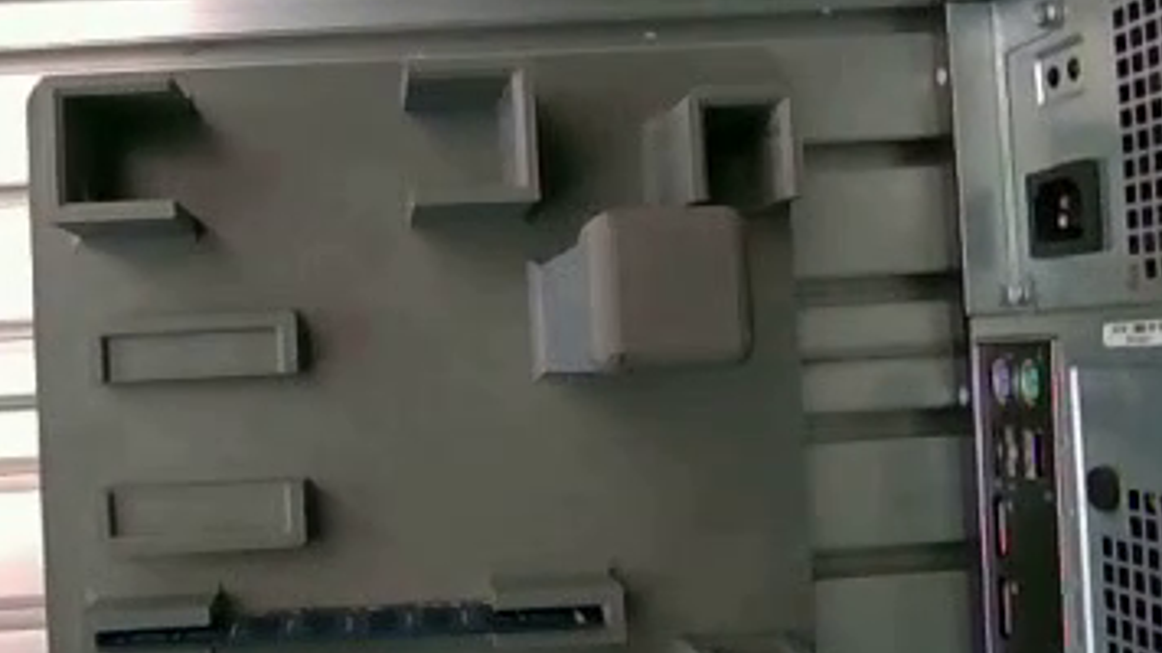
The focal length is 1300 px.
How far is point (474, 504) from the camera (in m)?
0.368
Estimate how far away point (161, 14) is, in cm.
37.7
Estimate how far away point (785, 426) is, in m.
0.372
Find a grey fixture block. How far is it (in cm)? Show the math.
Position in the image: (647, 292)
Opposite edges: (635, 210), (642, 367)
Span in the image = sqrt((642 - 635)^2 + (367 - 210)^2) = 157 px
True span ≈ 2.8 cm
Depth = focal length * true span / span in the image = 1300 * 2.8 / 157 = 23.2 cm
